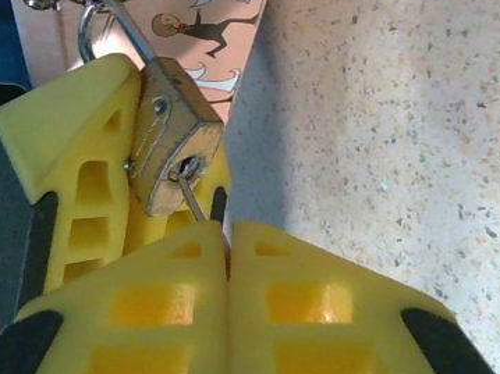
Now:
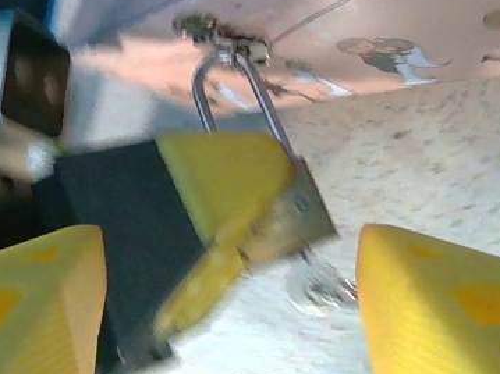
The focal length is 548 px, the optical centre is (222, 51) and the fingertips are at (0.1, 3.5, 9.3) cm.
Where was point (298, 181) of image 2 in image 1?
[155, 84]
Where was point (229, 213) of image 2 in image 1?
[53, 161]
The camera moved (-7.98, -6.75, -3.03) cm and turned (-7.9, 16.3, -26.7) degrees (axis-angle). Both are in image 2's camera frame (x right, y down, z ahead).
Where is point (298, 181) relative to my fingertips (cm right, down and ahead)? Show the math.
In image 1: (155, 84)
Lens distortion: small
Without the rotation = (155, 84) rotated by (7.9, -16.3, 26.7) degrees = (1, -65)
Shift in x = 1 - 298 = -297 px
Pixels from centre = 1 - 222 = -221 px
Depth = (focal length × move right - pixels from centre × move ahead) / shift = (548 × (-7.98) - (-221) × (-3.03)) / (-297) = (-4373.04 - 669.63) / (-297) = -5042.67 / (-297) = 17.0 cm
Right of the camera = (x - centre x) × depth / focal length = (298 - 222) × 17.0 / 548 = 2.4 cm
Down from the camera = (y - centre y) × depth / focal length = (181 - 51) × 17.0 / 548 = 4.0 cm
Offset = (right, down, depth) - fingertips = (2.4, 4.0, 17.0) - (0.1, 3.5, 9.3) = (2.3, 0.5, 7.7) cm
Between the fingers? no
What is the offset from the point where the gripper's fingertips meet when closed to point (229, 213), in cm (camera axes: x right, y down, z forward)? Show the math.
In image 1: (53, 161)
Lens distortion: small
Without the rotation = (53, 161) rotated by (7.9, -16.3, 26.7) degrees = (-152, -42)
Shift in x = -152 - 229 = -381 px
Pixels from centre = -152 - 222 = -374 px
Depth = (focal length × move right - pixels from centre × move ahead) / shift = (548 × (-7.98) - (-374) × (-3.03)) / (-381) = (-4373.04 - 1133.22) / (-381) = -5506.26 / (-381) = 14.5 cm
Right of the camera = (x - centre x) × depth / focal length = (229 - 222) × 14.5 / 548 = 0.2 cm
Down from the camera = (y - centre y) × depth / focal length = (213 - 51) × 14.5 / 548 = 4.3 cm
Offset = (right, down, depth) - fingertips = (0.2, 4.3, 14.5) - (0.1, 3.5, 9.3) = (0.1, 0.8, 5.2) cm
Between the fingers? no
